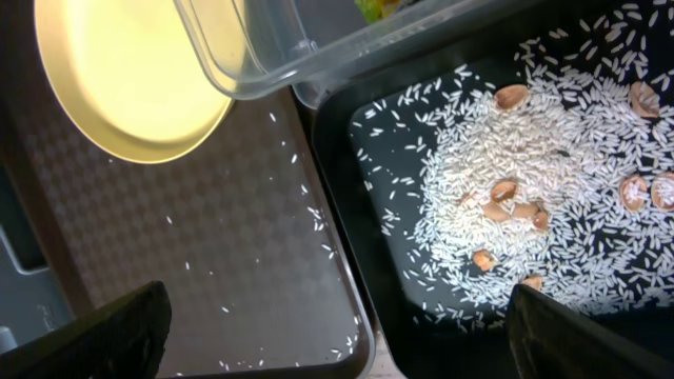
How far is the yellow plate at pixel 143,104 from where the fingertips are? Measure in centimetres. Round it.
Answer:
about 25cm
Give the end-effector-frame move to the black tray at pixel 434,352, all three parts. Measure in centimetres. Round it.
Answer:
right 7cm, down 12cm and forward 9cm
